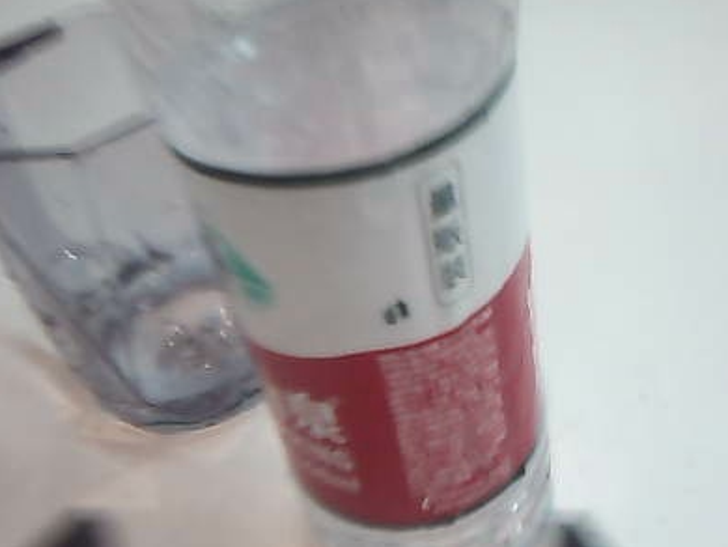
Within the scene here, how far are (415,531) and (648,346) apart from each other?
0.106 m

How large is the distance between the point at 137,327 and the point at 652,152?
0.665 feet

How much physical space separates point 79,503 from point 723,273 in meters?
0.206

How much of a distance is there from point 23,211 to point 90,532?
97 mm

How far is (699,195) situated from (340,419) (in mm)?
193

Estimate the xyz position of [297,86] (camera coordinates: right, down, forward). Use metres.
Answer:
(-0.009, -0.026, 0.118)

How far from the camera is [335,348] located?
145 mm

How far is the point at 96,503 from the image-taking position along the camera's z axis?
249 millimetres

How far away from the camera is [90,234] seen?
20.4cm

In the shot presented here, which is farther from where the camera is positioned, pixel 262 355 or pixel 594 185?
pixel 594 185

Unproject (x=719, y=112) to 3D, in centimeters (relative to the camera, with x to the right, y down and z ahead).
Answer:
(14.3, -6.4, 33.2)

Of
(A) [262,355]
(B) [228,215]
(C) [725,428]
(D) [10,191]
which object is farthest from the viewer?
(C) [725,428]

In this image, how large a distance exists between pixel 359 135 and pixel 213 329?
139mm

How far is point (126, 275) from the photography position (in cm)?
21.8

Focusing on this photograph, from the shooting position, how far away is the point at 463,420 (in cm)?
16.2

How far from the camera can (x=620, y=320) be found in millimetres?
261

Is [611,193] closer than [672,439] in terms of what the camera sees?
No

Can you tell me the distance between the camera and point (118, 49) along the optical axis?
0.239 meters

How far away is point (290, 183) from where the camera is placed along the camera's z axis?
0.122 meters

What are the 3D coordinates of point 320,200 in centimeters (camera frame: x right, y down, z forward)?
(-0.6, -1.1, 12.4)

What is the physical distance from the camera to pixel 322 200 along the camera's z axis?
12.4cm

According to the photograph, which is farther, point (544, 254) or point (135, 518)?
point (544, 254)

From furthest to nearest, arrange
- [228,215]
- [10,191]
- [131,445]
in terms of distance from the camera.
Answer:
1. [131,445]
2. [10,191]
3. [228,215]
